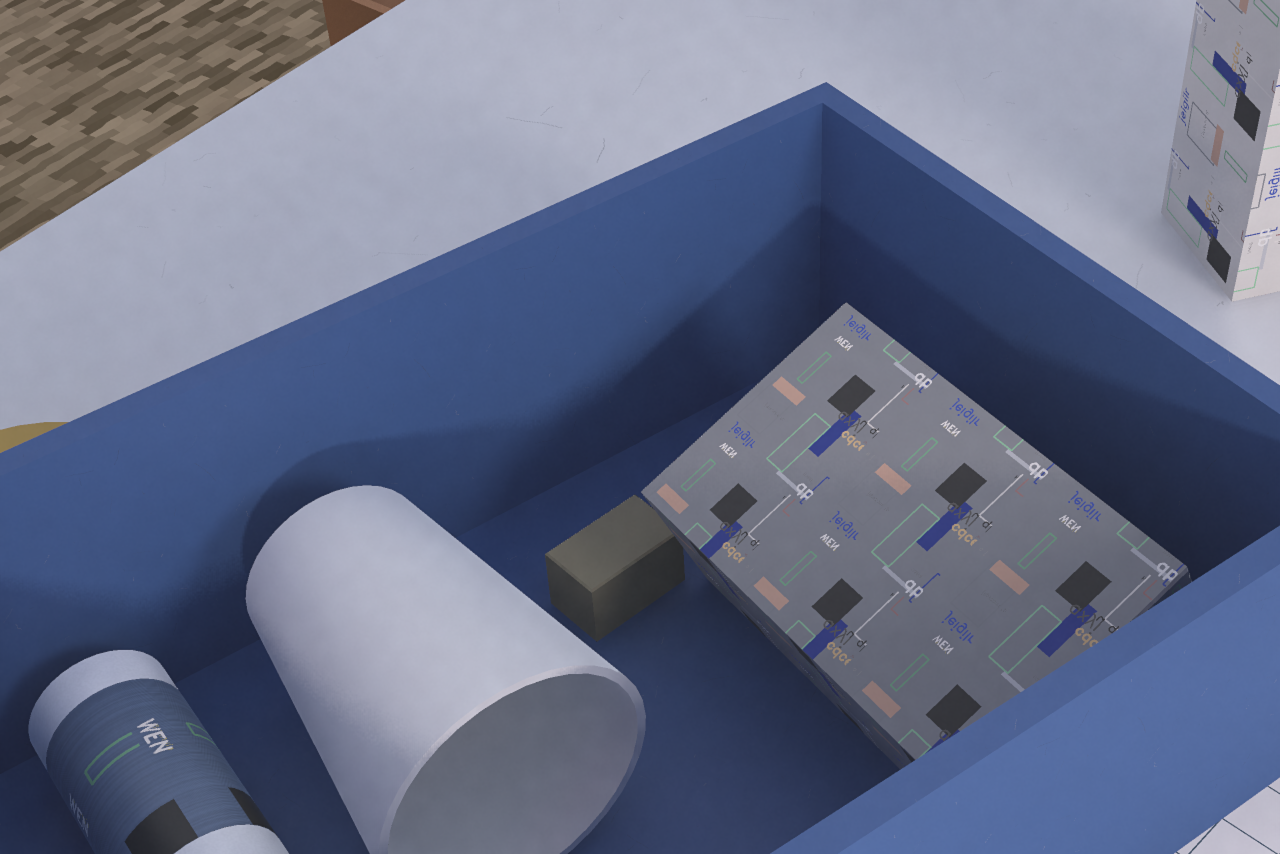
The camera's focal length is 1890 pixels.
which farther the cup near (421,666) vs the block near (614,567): block
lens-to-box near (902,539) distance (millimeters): 577
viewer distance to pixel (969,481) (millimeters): 578
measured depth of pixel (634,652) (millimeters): 650
